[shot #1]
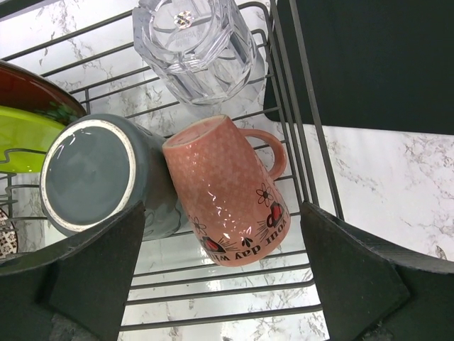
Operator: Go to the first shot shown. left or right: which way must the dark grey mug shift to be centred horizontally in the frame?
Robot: Right
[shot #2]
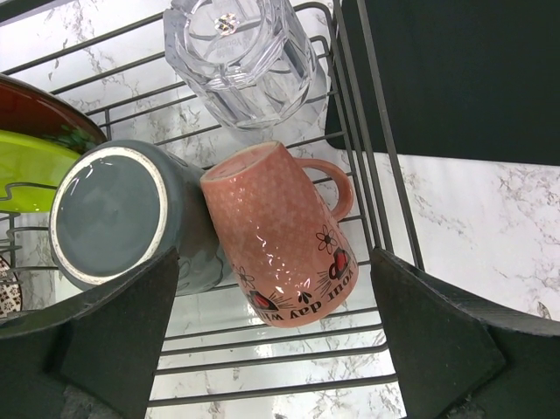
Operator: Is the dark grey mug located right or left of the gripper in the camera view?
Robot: Left
